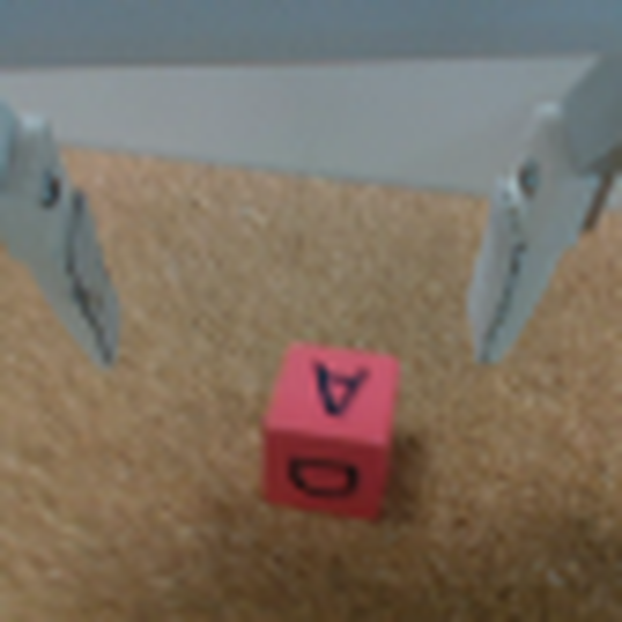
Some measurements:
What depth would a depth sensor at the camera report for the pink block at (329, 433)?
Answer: Maybe 8.2 inches.
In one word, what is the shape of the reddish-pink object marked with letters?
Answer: Cube
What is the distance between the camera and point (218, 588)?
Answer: Approximately 8.2 inches.
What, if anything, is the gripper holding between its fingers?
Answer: The gripper is not holding anything.
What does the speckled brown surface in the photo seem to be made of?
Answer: It seems to be made of cork or a similar pressed wood material.
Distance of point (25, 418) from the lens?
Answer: Around 9.8 inches.
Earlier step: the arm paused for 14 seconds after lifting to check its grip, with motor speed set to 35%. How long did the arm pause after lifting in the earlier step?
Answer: 14 seconds
